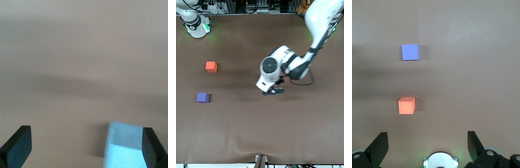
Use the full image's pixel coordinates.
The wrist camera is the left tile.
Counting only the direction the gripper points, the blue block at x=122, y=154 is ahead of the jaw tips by 120 mm.
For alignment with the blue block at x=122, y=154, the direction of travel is right.
